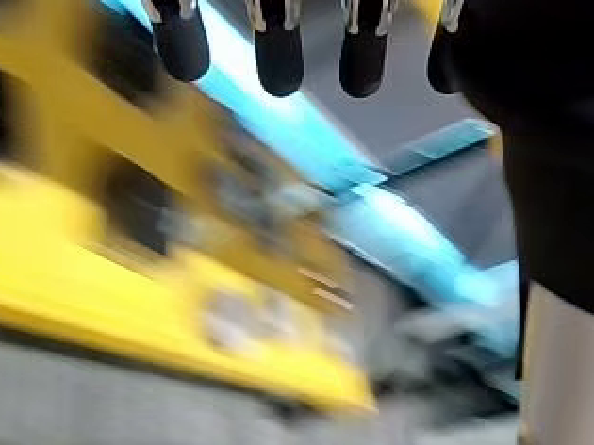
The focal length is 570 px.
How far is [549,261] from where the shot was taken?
0.069m

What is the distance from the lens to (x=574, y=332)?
70 mm

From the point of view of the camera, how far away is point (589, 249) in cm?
6.3

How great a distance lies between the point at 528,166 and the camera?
0.065 meters

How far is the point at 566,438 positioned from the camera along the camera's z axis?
7.9 centimetres
